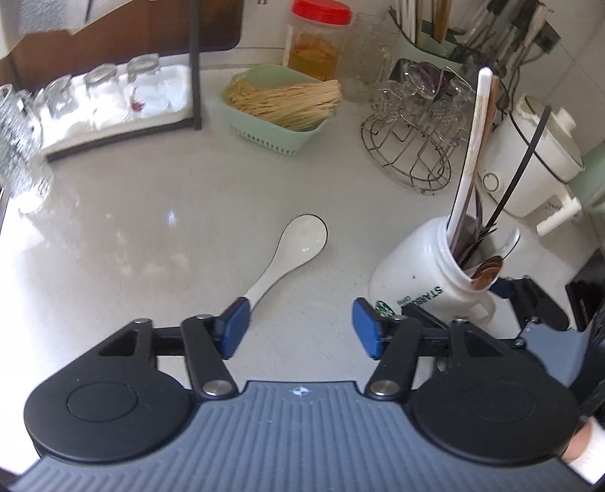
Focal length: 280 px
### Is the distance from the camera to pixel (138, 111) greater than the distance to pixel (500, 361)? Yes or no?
Yes

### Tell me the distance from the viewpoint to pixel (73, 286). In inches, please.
8.9

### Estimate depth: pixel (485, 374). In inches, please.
2.3

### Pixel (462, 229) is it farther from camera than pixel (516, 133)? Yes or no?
No

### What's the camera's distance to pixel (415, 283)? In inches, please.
8.7

